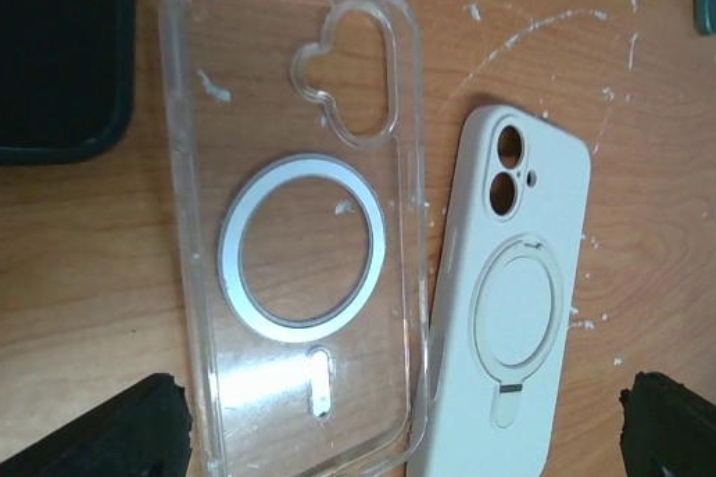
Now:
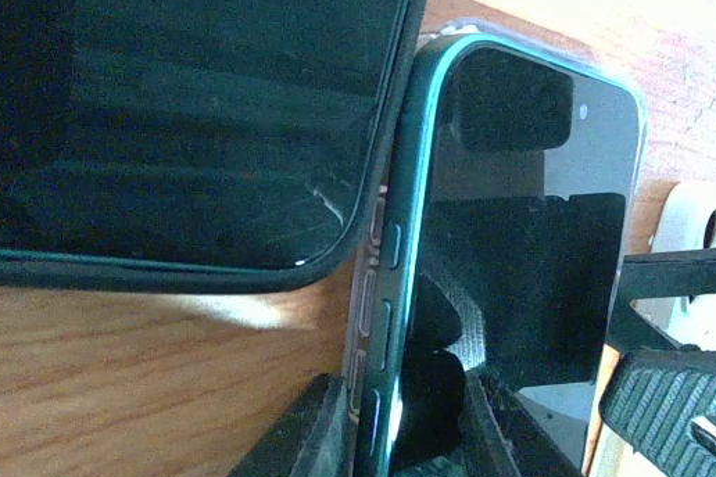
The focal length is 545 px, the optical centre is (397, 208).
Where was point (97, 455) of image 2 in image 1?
out of view
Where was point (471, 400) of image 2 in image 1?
on the gripper
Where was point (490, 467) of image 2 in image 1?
on the gripper
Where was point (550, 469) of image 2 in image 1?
on the gripper
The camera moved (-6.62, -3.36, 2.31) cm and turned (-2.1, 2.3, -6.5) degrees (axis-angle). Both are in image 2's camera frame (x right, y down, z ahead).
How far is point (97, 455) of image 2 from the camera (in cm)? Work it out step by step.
Match in image 1: out of view, so can't triangulate
Depth ≈ 7.2 cm
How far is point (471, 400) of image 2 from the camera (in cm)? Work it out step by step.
Match in image 1: it moves with the camera, so can't triangulate
Depth ≈ 8.1 cm
